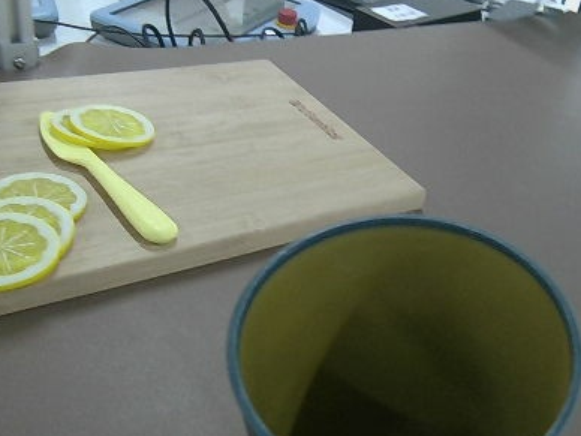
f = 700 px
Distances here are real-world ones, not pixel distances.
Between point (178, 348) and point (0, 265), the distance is 10.0 cm.
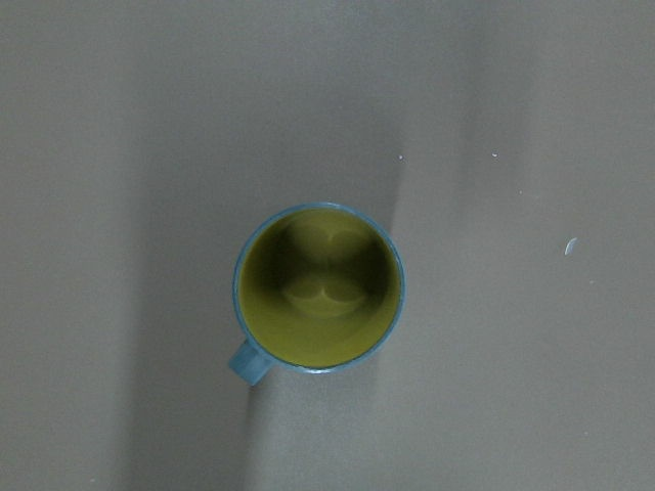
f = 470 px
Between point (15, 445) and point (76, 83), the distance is 25.9 cm.
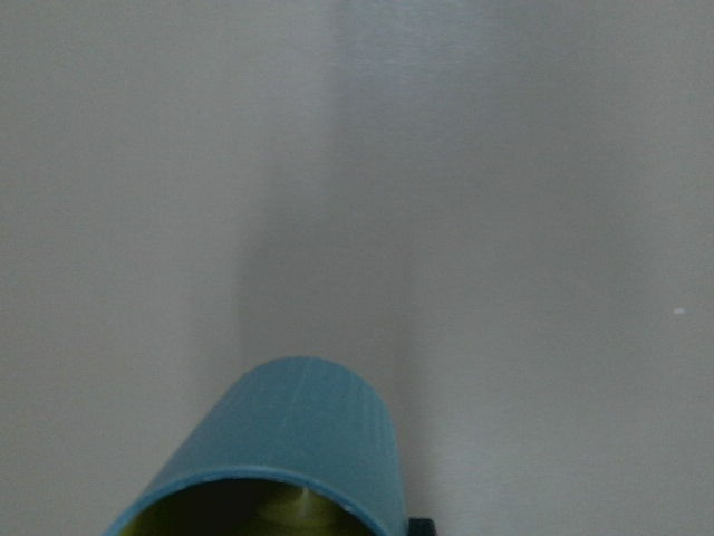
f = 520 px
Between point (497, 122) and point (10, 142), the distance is 25.3 cm.
